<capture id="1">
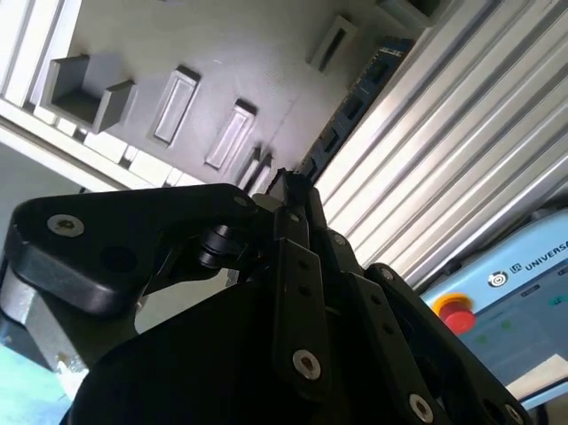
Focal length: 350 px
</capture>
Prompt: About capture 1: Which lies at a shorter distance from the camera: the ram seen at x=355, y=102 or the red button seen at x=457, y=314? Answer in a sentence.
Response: That's the ram.

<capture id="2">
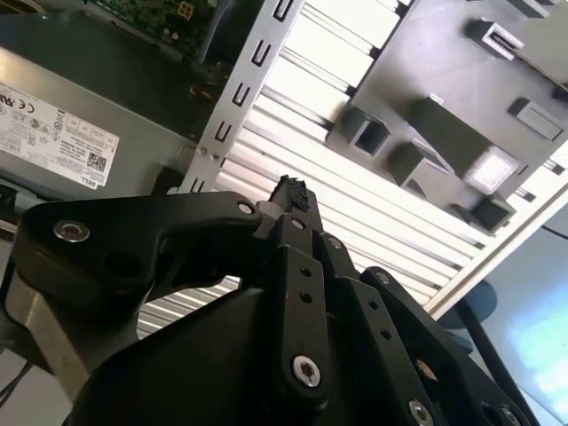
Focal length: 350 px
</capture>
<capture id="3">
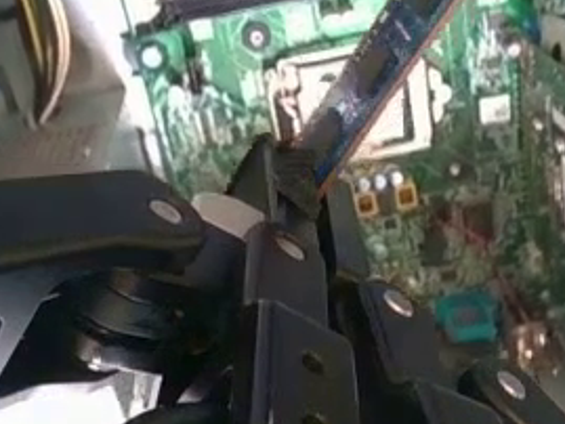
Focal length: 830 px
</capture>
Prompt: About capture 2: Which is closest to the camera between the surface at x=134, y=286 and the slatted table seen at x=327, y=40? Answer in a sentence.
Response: The surface at x=134, y=286 is nearer.

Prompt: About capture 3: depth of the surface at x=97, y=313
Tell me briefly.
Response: Somewhere near 10.5 cm.

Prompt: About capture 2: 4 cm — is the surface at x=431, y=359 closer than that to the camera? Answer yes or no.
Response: no

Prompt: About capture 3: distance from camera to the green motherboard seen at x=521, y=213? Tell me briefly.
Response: 38.6 cm, roughly.

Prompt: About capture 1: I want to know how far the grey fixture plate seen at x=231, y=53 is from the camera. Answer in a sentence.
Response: That's 24.6 cm.

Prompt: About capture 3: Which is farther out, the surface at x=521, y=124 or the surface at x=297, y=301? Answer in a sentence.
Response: The surface at x=521, y=124 lies farther out.

